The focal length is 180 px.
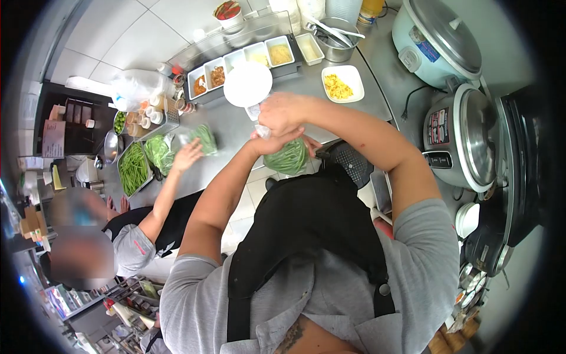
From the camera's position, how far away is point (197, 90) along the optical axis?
665mm

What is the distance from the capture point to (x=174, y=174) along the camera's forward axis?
25.02 inches

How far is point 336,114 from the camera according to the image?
0.32 m

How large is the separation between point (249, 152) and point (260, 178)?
115.4 cm

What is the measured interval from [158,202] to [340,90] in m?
0.82

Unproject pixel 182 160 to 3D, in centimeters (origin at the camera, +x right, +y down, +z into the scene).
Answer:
(-36.0, -3.2, 64.0)

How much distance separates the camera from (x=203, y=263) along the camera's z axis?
0.914 ft

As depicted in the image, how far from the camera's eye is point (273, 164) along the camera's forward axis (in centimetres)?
46.2

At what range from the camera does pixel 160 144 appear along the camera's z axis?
2.384 ft

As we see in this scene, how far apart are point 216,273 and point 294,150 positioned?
1.001 ft

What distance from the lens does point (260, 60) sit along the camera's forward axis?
2.075 feet

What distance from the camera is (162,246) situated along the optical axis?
0.73 m

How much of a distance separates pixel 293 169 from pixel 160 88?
69.5 centimetres

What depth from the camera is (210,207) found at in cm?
39.8

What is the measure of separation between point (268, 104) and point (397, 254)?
0.35m

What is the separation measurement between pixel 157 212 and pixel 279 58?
0.77m

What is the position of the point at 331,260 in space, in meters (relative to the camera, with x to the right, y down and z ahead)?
(0.079, 0.130, 0.226)

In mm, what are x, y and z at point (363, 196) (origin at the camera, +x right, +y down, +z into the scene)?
(703, 219, 1311)
